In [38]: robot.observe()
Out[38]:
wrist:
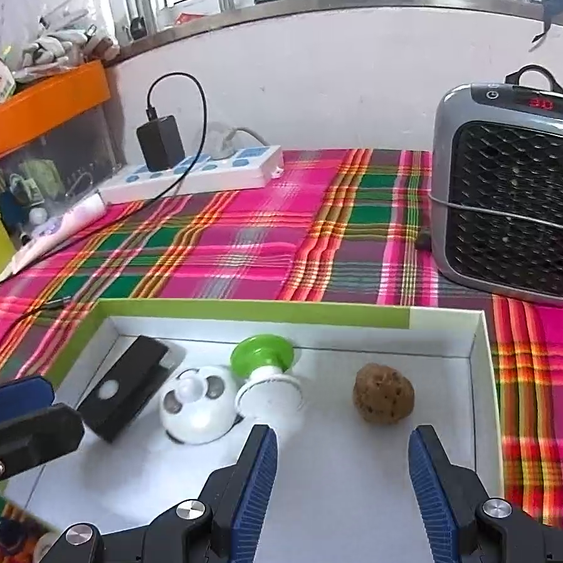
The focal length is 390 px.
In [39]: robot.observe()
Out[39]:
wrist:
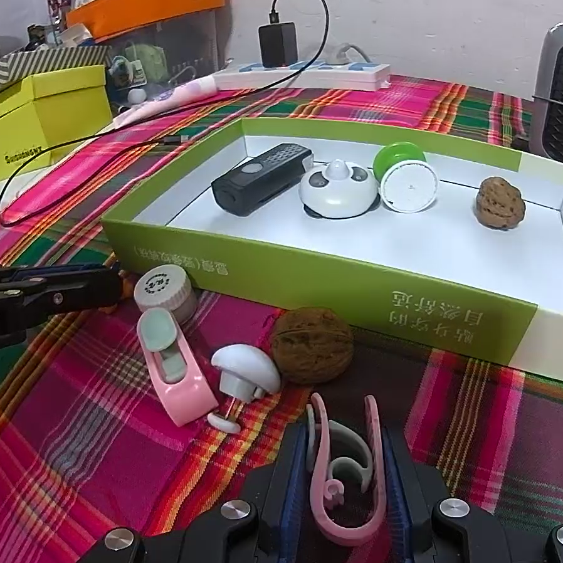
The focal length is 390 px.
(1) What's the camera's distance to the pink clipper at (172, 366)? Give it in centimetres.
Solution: 13.1cm
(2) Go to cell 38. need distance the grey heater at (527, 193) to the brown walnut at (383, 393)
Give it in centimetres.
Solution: 13.4cm
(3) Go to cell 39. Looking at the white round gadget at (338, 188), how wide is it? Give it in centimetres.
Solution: 4.5cm
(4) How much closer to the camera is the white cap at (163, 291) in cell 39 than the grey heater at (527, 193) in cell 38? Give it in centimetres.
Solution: 2.5cm
